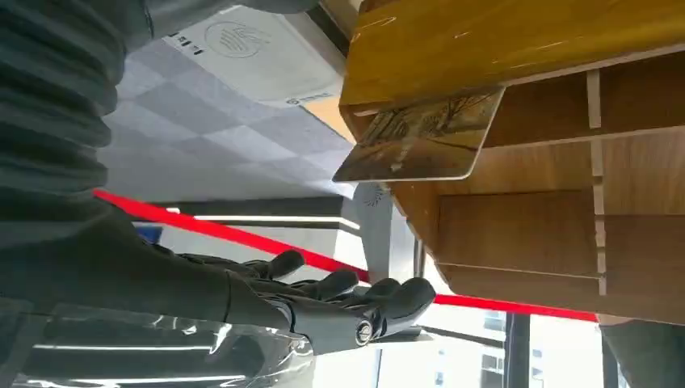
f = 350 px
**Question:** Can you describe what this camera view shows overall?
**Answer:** The view is tilted and shows an indoor space with a checkered grey floor, bright windows and a long red strip running across the scene. A black robotic hand and arm are on the left, and a wooden piece with divided compartments is on the right. A thin card with a picture on it is by the wooden piece, and a white box is near the top.

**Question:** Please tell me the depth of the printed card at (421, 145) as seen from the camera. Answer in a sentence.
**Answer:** From the lens, the printed card at (421, 145) is about 12.5 centimeters away.

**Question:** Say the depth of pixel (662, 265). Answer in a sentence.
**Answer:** In this image, the depth of pixel (662, 265) is roughly 19.9 centimeters.

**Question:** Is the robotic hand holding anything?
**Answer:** No, the black hand doesn't appear to be holding anything.

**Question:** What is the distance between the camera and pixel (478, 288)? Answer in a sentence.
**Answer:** The photo places pixel (478, 288) at a depth of 25.0 centimeters.

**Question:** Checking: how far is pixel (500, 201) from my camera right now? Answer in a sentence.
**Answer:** From where the picture was taken, pixel (500, 201) is about 23.6 centimeters away.

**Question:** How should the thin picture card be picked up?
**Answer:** Grip it gently by its edges so that it doesn't bend or get scratched.

